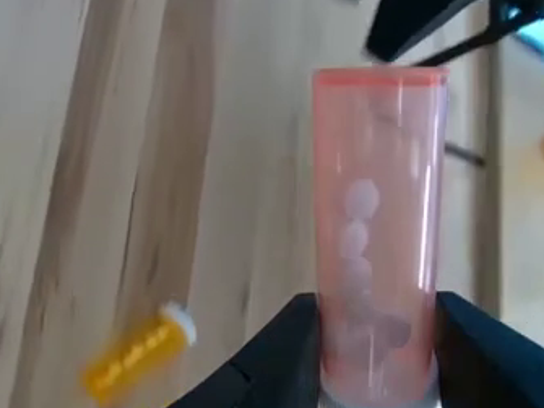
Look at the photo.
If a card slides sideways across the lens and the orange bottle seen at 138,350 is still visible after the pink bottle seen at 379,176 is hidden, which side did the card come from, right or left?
Right.

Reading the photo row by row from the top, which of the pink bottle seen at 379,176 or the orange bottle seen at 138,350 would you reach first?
The pink bottle.

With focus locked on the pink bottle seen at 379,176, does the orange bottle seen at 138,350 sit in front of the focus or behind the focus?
Behind the focus.

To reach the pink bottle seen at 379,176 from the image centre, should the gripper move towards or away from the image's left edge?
Away from.

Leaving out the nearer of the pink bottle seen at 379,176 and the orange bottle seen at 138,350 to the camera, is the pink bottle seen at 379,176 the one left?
No.

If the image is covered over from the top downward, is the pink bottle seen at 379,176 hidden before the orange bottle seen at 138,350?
Yes.

